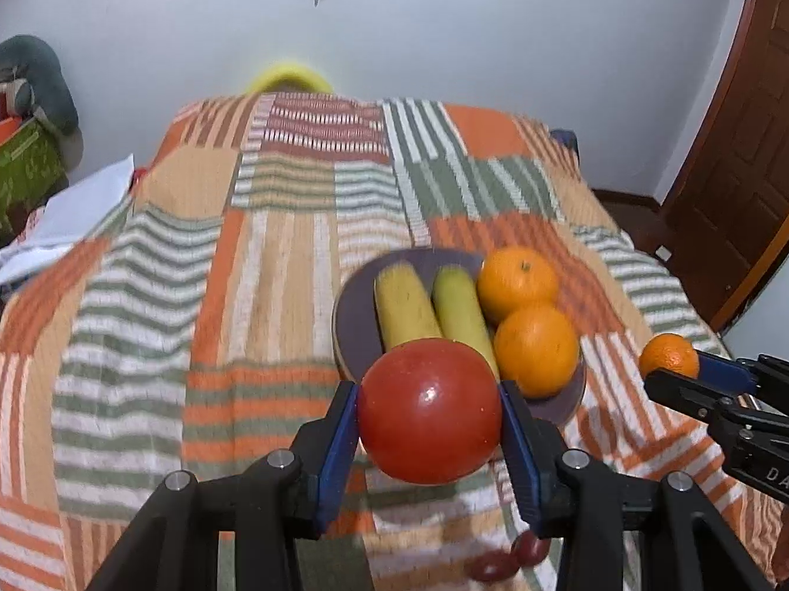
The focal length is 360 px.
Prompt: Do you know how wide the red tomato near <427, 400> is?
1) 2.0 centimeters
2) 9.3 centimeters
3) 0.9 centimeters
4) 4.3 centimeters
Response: 4)

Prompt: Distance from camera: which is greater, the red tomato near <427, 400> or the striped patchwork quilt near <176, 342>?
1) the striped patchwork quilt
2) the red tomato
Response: 1)

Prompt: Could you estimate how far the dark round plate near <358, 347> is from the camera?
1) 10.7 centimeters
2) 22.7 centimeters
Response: 2)

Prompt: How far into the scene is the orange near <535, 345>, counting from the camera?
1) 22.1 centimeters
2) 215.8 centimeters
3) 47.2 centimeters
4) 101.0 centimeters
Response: 1)

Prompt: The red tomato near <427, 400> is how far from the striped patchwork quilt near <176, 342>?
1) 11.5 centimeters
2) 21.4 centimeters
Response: 2)

